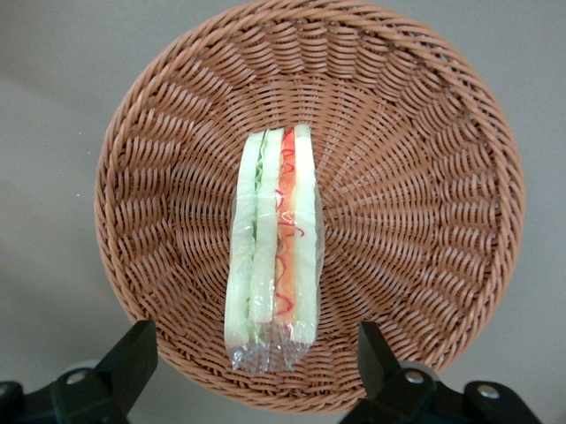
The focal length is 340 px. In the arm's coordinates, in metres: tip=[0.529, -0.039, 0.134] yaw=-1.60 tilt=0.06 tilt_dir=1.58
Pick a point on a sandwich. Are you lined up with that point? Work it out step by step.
Sandwich: pixel (271, 247)
Going straight down, the gripper lands at: (262, 318)
Error right in the image ≈ 0.003 m
Error up in the image ≈ 0.029 m
Image right, in the arm's axes = (cos(yaw), sin(yaw)) = (cos(-1.60), sin(-1.60)) = (-0.029, -1.000)
Image up, in the arm's axes = (-sin(yaw), cos(yaw)) = (1.000, -0.029)
Move = error right · image right + error up · image up = 0.003 · (-0.029, -1.000) + 0.029 · (1.000, -0.029) = (0.029, -0.004) m
Goal = tip + move = (0.529, -0.039) + (0.029, -0.004) = (0.558, -0.043) m
Length of the move = √(0.029² + (-0.004)²) = 0.029 m
Lined up (within 0.02 m)? 0.029 ≥ 0.02, so no
